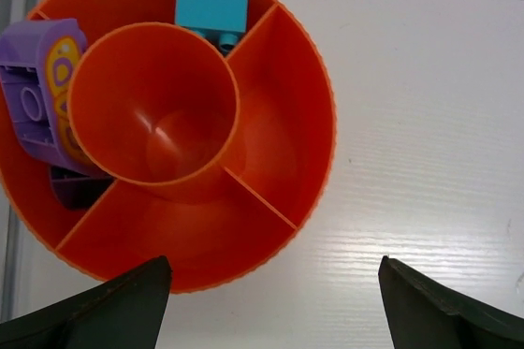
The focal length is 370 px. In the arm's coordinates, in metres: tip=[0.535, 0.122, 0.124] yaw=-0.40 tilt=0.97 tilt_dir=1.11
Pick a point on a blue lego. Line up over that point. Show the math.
Blue lego: pixel (216, 17)
Going straight down, the gripper lands at: (272, 266)
Offset right in the picture ≈ -0.026 m
Offset up in the picture ≈ 0.112 m
Picture right, in the arm's axes = (cos(yaw), sin(yaw)) = (cos(-0.40), sin(-0.40)) = (0.921, -0.389)
Picture up, in the arm's axes = (-sin(yaw), cos(yaw)) = (0.389, 0.921)
Move = offset right × picture right + offset up × picture up = -0.026 × (0.921, -0.389) + 0.112 × (0.389, 0.921) = (0.020, 0.113) m
Target = tip + move = (0.535, 0.122) + (0.020, 0.113) = (0.555, 0.235) m
Length of the move = √(0.020² + 0.113²) = 0.115 m
Already lined up (within 0.02 m)? 0.115 ≥ 0.02, so no
